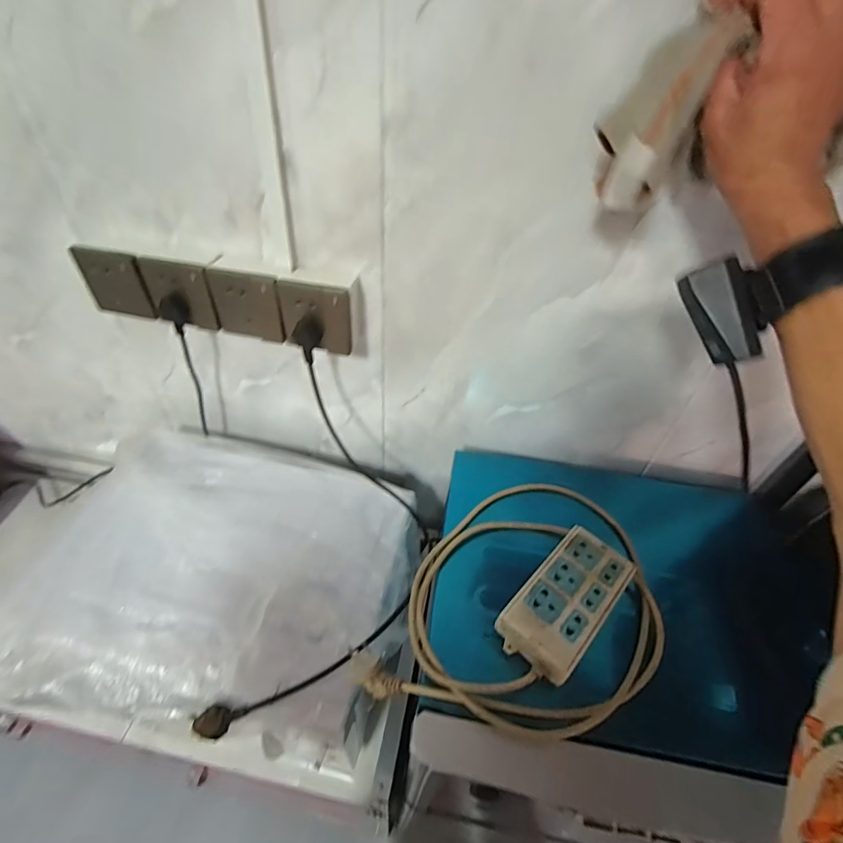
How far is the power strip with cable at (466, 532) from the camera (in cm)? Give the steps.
Opposite edges: (353, 668), (664, 631)
Actual size ≈ 33.0 cm
Apparent size = √((664 - 353)² + (668 - 631)²) = 313 px
Focal length ≈ 430 px
Distance = focal length × actual size / apparent size = 430 × 33.0 / 313 = 45.3 cm
